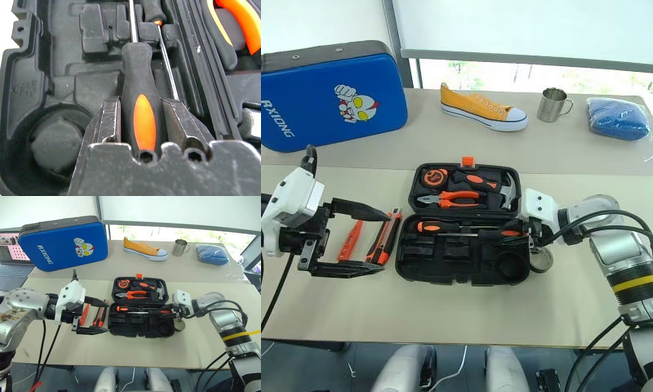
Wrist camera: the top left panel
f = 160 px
Which is the closer of the two, point [98, 75] or the black-and-orange screwdriver at pixel [138, 81]? Answer in a sentence.
It looks like the black-and-orange screwdriver at pixel [138, 81] is nearer.
Which is the closer of the two, point [223, 87] or point [64, 24]? Answer in a sentence.
It looks like point [223, 87] is nearer.
Which is the closer of the two, point [33, 76] or point [106, 115]? Answer in a sentence.
It looks like point [106, 115] is nearer.
Checking: how far is point [64, 24] from the black-and-orange screwdriver at pixel [138, 81] in mm? Answer in a sentence.
I'd say 113 mm.
i need the depth for point [232, 115]
Give it in mm. Tell me briefly.
Close to 112 mm.
Please report the distance between the lens and point [78, 92]. Give it in mm. Tell me briefly.
Around 117 mm.
